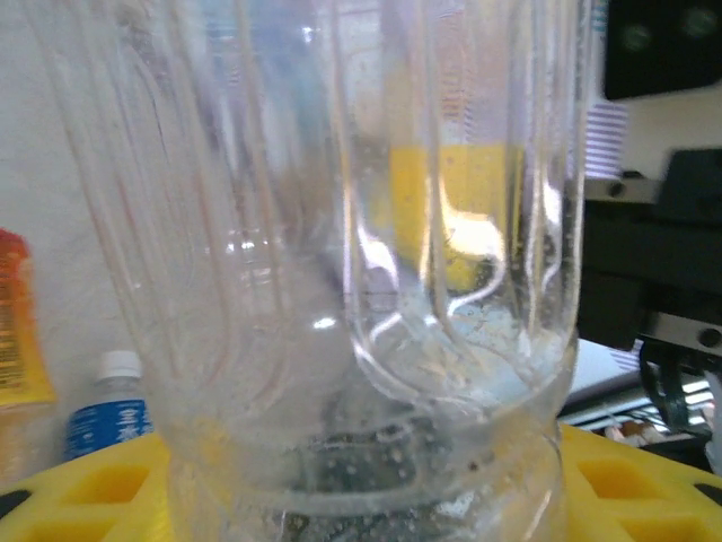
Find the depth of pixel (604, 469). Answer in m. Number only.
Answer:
0.069
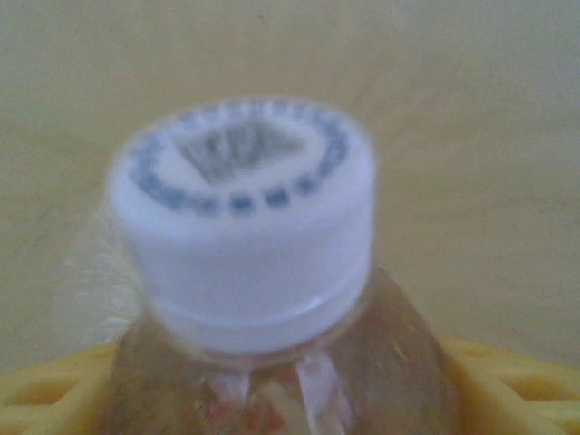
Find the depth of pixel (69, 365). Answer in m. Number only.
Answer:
0.073
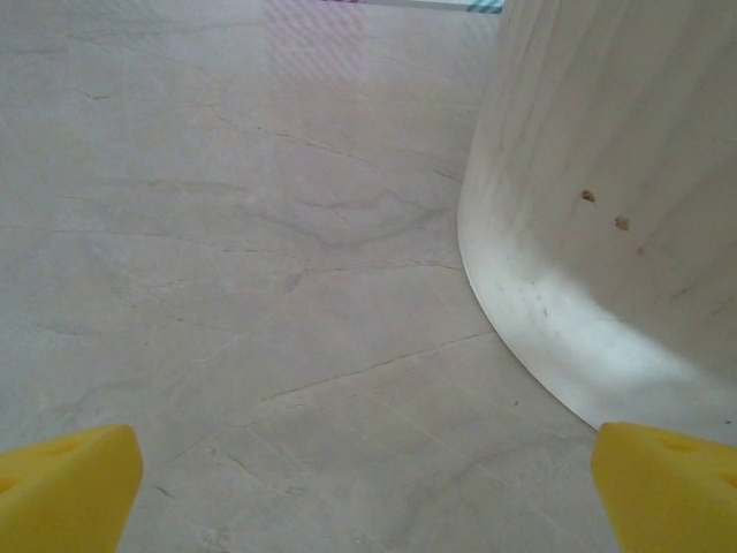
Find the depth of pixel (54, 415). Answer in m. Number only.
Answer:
0.151
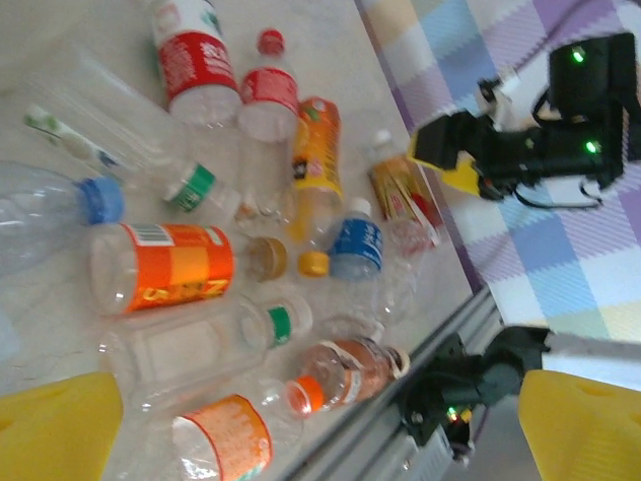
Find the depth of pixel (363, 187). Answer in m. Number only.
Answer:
0.569
